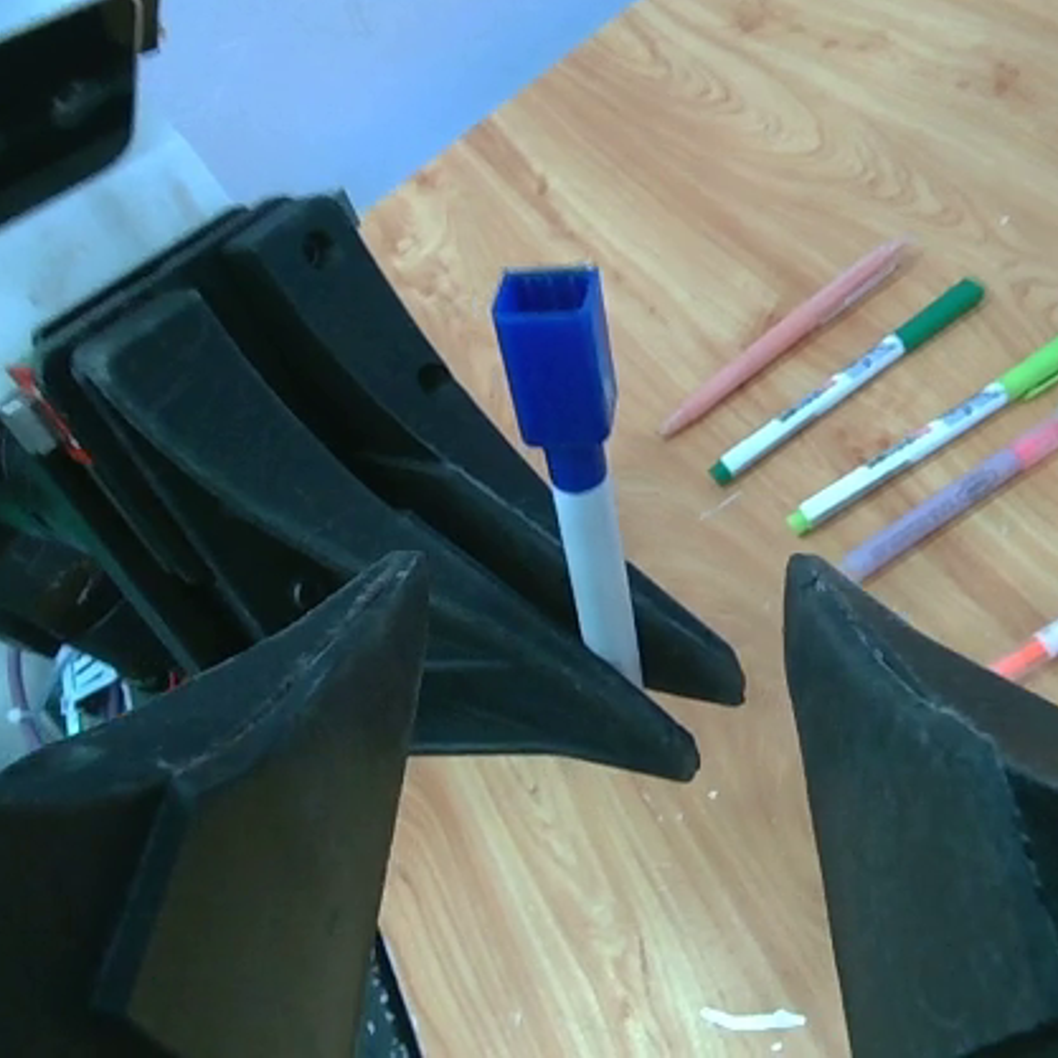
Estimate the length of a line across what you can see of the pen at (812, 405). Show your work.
True size ~ 14.1 cm
Endpoints: (713, 478), (980, 284)
Apparent size = sqrt((980 - 713)**2 + (478 - 284)**2) = 330 px
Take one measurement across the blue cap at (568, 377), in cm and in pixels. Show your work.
True size ~ 1.4 cm
Endpoints: (511, 386), (611, 371)
Apparent size = sqrt((611 - 511)**2 + (386 - 371)**2) = 101 px
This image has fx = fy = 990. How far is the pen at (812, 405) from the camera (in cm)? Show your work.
Distance = focal length * true size / apparent size = 990 * 14.1 / 330 = 42.3 cm
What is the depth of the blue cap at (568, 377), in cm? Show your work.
Distance = focal length * true size / apparent size = 990 * 1.4 / 101 = 13.7 cm
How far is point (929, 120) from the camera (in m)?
0.50
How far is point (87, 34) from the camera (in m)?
0.14
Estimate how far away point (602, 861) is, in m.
0.36
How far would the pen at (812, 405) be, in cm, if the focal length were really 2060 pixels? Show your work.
Distance = focal length * true size / apparent size = 2060 * 14.1 / 330 = 88.0 cm
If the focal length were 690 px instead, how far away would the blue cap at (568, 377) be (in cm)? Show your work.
Distance = focal length * true size / apparent size = 690 * 1.4 / 101 = 9.6 cm
